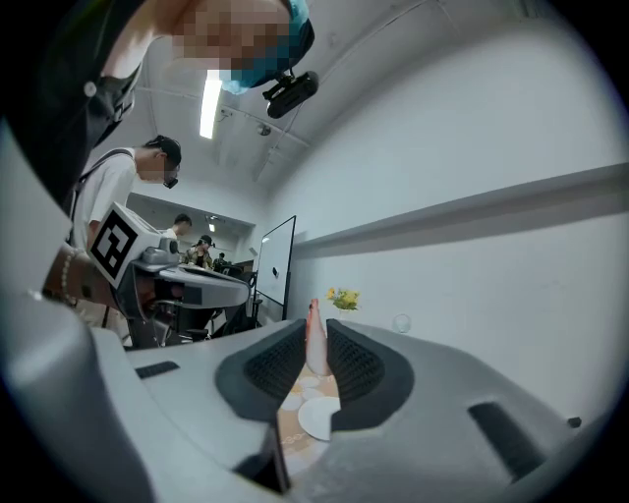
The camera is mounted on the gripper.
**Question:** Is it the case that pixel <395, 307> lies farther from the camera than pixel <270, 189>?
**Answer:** No.

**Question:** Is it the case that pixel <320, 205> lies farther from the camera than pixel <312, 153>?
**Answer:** No.

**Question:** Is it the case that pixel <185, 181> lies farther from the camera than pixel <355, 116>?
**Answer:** Yes.

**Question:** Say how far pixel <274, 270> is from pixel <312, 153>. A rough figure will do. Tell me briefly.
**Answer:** About 5 ft apart.

